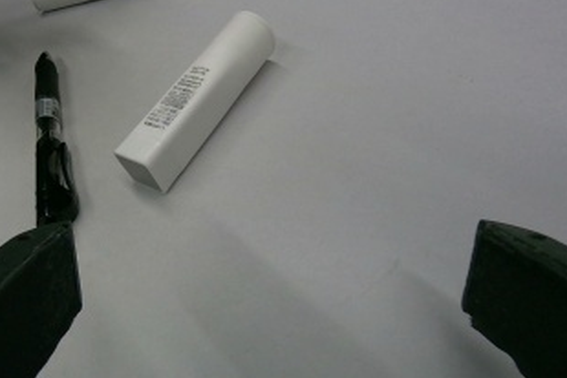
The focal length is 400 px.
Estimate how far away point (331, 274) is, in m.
0.12
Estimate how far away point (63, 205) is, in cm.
15.9
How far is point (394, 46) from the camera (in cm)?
17.6
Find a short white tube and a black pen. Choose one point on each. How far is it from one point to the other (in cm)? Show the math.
Short white tube: at (158, 150), depth ≈ 14.7 cm
Black pen: at (55, 194), depth ≈ 16.2 cm
Gap in the image plane ≈ 4.7 cm
Depth gap = 16.2 − 14.7 = 1.5 cm
Total distance = √(gap in the image plane² + depth gap²) = √(4.7² + 1.5²) = 4.9 cm
